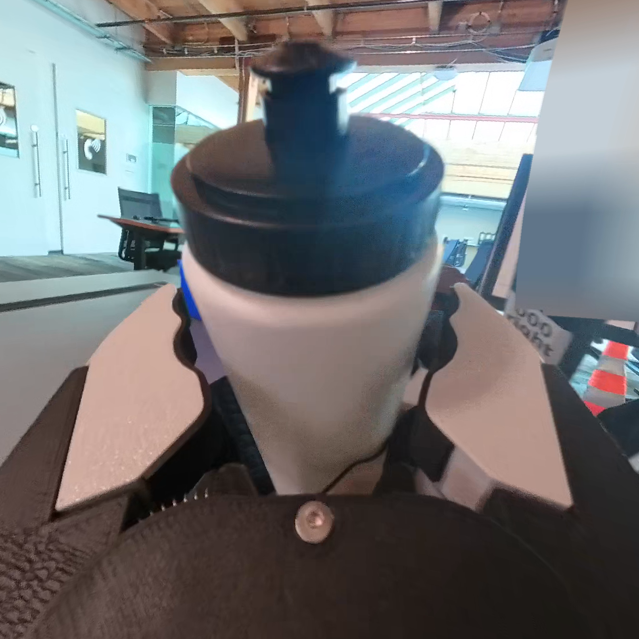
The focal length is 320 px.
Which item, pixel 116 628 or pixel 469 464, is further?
pixel 469 464

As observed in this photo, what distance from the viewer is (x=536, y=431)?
6.8 cm

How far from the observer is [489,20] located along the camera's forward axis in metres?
3.149

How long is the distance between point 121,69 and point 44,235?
2.709 m

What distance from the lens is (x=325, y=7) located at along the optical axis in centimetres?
296.6

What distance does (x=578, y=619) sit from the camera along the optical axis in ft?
0.140

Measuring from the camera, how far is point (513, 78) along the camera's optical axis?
3.975m

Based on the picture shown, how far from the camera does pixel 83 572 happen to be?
47 millimetres

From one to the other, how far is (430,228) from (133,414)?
0.078 meters

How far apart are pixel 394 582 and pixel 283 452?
74 millimetres

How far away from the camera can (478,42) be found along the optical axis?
3.262 metres

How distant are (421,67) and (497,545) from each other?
187.35 inches

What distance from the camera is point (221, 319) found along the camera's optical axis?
7.6 centimetres

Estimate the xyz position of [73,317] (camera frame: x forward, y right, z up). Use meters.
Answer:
(0.523, -0.405, 0.005)

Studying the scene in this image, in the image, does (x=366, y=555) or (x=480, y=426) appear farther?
(x=480, y=426)

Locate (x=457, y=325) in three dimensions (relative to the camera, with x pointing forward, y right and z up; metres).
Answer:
(0.097, 0.042, -0.001)

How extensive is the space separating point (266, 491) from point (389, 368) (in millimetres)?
193

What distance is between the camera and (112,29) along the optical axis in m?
4.141

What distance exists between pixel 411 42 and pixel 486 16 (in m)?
0.755

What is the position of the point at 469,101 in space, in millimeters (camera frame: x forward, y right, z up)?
(4615, 2240, 3285)
